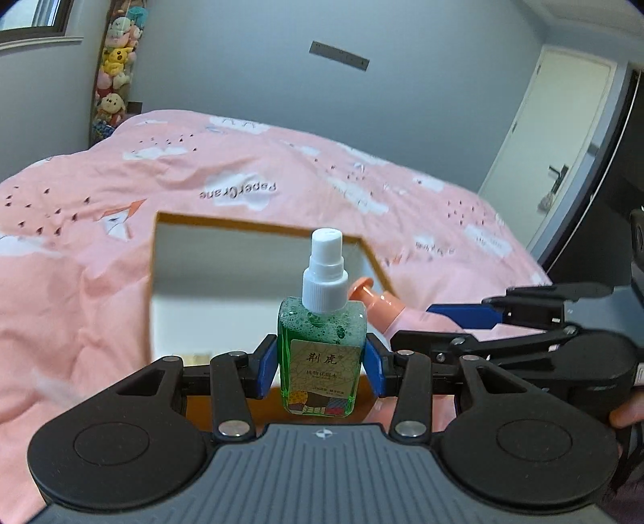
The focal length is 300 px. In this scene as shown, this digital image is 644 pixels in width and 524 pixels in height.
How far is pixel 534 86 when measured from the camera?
5.843ft

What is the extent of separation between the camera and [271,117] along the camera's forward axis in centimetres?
188.8

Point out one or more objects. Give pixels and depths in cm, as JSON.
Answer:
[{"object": "green spray bottle", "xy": [320, 354], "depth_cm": 13.7}]

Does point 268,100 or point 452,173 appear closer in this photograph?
point 268,100

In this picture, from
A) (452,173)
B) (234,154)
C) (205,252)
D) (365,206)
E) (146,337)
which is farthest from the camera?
(452,173)

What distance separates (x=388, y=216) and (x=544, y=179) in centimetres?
190.5

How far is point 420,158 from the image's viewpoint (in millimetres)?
2256

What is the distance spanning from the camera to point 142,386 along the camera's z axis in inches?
3.03

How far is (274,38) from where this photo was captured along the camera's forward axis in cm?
153.1

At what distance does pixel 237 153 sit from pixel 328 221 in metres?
0.288

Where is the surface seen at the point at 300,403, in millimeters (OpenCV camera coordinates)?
(-13, 73, 150)

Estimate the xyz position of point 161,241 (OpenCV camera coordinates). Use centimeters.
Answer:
(-20.0, -3.4, 32.7)

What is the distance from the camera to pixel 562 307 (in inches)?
5.51

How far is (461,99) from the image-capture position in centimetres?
195.4

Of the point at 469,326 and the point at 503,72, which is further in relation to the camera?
the point at 503,72

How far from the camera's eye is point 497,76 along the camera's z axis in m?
1.821

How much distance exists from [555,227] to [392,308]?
7.582ft

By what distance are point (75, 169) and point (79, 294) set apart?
0.380 meters
